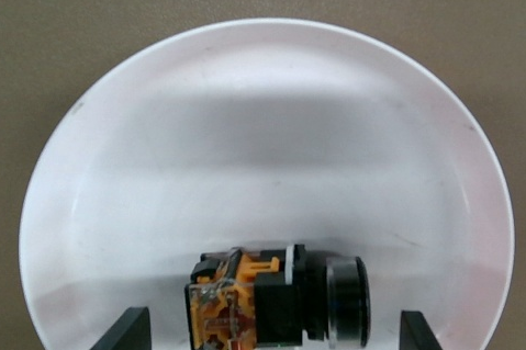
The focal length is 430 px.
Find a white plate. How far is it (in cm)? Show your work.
Position in the image: (261, 143)
Endpoints: (20, 223), (513, 223)
Span in the image = 513 − 20 = 493 px
Actual span ≈ 17.9 cm
Depth = focal length × actual span / span in the image = 430 × 17.9 / 493 = 15.6 cm
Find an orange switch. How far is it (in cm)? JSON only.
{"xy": [277, 314], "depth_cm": 15.4}
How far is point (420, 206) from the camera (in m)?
0.18
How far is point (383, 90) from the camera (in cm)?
15.9
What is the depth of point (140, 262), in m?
0.17
